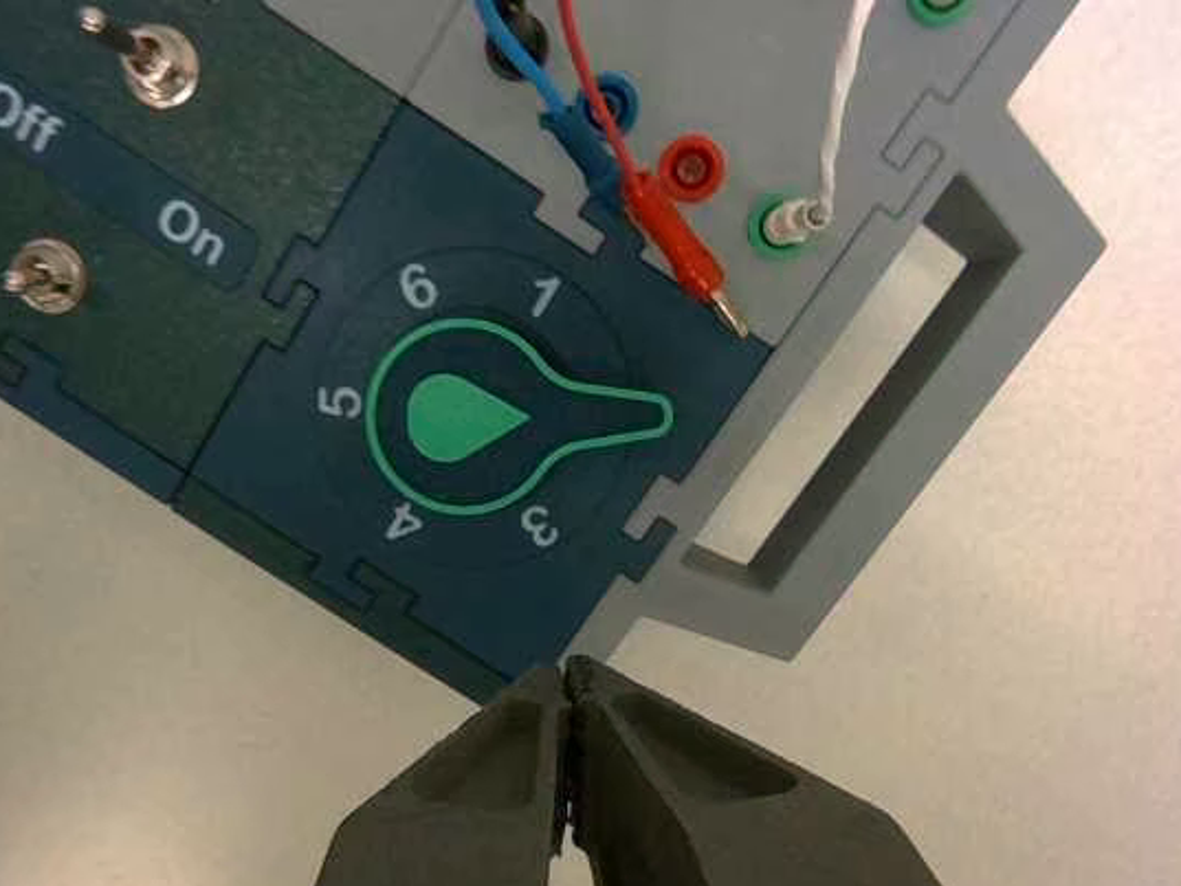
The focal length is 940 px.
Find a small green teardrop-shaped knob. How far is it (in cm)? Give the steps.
Pixel: (478, 418)
Edges: (409, 397), (491, 443)
Span in the image = sqrt((491 - 409)^2 + (443 - 397)^2) = 94 px
Actual span: about 2.0 cm
Depth = focal length * actual span / span in the image = 940 * 2.0 / 94 = 20.0 cm
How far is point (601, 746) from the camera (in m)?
0.114
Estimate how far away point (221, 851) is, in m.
0.340
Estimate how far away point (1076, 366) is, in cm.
28.8
